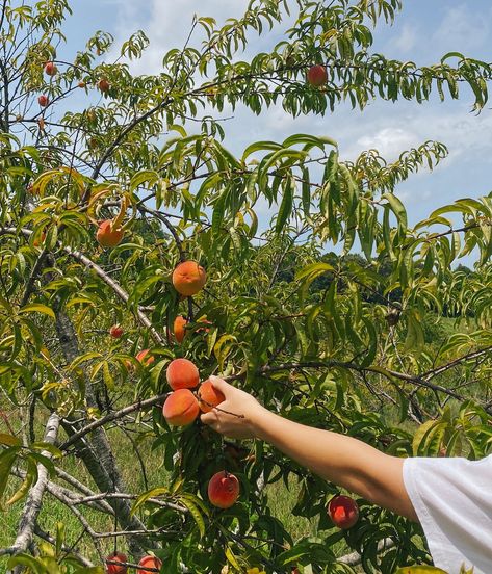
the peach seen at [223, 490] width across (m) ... 0.06
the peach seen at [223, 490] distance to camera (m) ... 1.73
